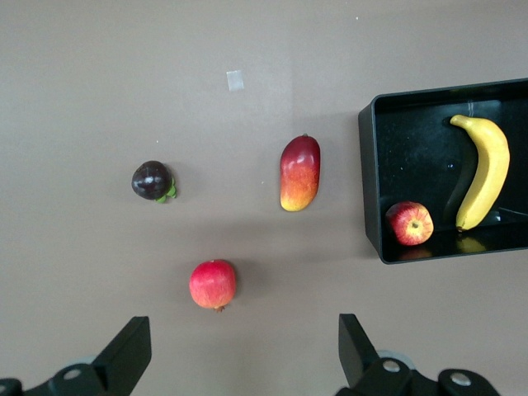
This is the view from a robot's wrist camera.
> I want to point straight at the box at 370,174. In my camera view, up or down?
up
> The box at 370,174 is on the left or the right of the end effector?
right
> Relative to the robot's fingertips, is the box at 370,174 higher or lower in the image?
higher
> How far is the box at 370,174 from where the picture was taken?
47.8 cm
